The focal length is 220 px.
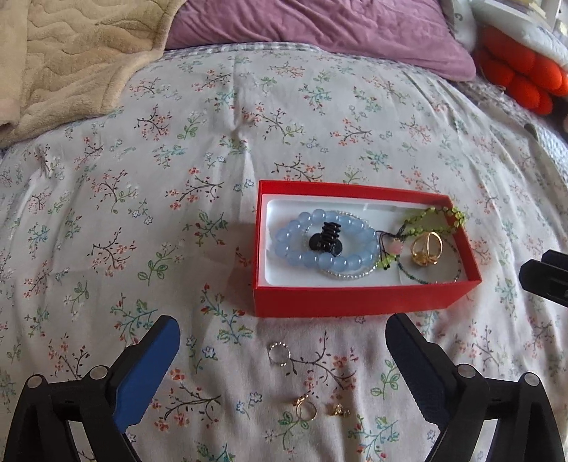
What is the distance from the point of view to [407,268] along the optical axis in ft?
0.631

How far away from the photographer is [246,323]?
0.194m

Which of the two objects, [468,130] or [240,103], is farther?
[468,130]

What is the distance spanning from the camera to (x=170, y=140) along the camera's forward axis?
0.992 ft

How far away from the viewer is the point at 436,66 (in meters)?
0.480

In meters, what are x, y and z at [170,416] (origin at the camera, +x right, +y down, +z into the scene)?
(-0.084, 0.132, 0.146)

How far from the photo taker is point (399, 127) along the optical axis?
33.4 cm

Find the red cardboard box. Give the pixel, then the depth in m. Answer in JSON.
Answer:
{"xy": [355, 302], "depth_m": 0.175}

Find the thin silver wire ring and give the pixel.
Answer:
(279, 354)

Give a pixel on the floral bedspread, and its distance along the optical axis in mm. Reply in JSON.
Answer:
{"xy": [142, 199], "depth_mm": 245}

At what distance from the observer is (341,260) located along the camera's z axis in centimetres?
18.2

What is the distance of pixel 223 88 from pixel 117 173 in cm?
18.6

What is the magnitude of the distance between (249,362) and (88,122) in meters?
0.416

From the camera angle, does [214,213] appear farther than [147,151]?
No

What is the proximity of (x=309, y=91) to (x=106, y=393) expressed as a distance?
0.385m

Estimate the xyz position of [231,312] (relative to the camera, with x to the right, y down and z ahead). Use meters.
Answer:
(-0.042, 0.058, 0.196)

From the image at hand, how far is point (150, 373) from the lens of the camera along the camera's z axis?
0.078 metres

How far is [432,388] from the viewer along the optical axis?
64 millimetres

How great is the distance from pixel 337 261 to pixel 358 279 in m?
0.022

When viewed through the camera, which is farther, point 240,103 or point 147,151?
point 240,103
